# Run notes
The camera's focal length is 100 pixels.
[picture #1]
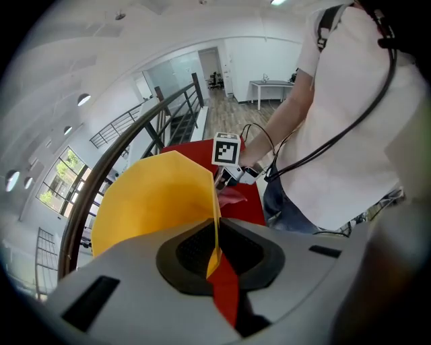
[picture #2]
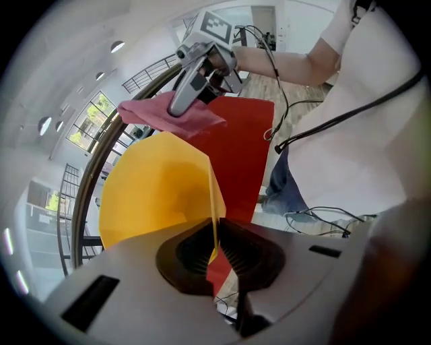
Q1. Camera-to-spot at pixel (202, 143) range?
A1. Around 0.502 m.

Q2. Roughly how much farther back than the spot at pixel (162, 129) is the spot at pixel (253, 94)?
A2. About 1.663 m further away.

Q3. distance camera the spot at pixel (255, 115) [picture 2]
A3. 0.499 m, roughly.

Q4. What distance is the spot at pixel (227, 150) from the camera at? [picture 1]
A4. It's about 0.235 m away.

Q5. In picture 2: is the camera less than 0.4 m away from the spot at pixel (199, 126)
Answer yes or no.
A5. yes

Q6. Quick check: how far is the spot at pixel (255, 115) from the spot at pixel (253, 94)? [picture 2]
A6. 1.957 m

